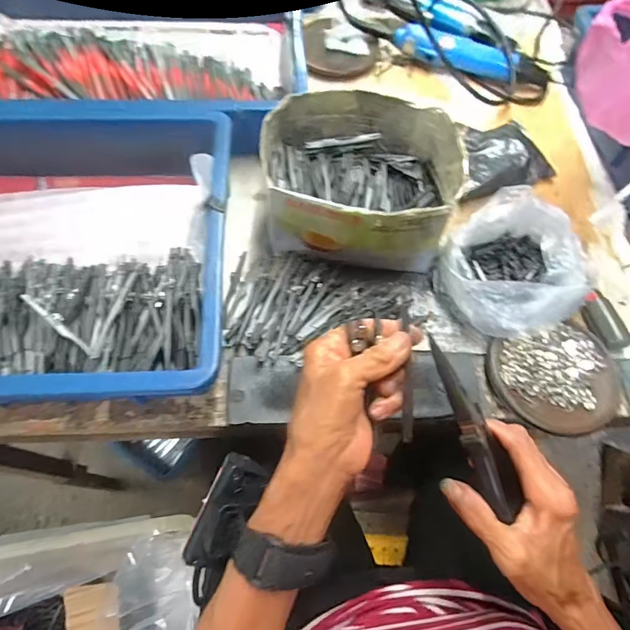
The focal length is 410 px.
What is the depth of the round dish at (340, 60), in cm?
57.6
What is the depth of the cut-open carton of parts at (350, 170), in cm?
41.0
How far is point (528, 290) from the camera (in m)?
0.356
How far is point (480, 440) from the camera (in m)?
0.262
